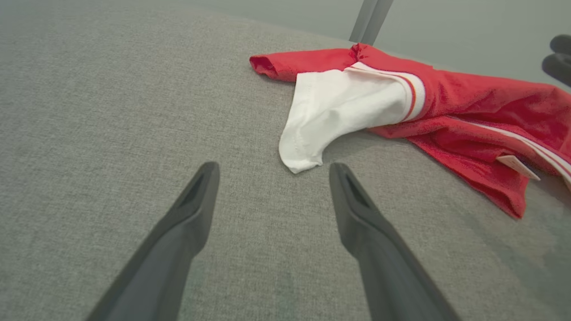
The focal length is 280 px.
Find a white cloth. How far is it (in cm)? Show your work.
Position in the image: (362, 97)
Endpoints: (282, 133), (401, 73)
Size in pixels = sqrt((401 - 282)^2 + (133 - 73)^2) = 133 px
Actual size: about 10.2 cm
Distance from the camera = focal length * actual size / size in pixels = 280 * 10.2 / 133 = 21.5 cm
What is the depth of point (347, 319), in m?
0.139
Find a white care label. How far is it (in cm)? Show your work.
Position in the image: (507, 159)
Endpoints: (502, 156), (539, 177)
Size in pixels = sqrt((539 - 502)^2 + (177 - 156)^2) = 43 px
Actual size: about 3.4 cm
Distance from the camera = focal length * actual size / size in pixels = 280 * 3.4 / 43 = 22.1 cm
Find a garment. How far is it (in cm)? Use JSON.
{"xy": [475, 118], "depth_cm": 23.2}
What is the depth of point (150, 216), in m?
0.155
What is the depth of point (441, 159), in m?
0.219
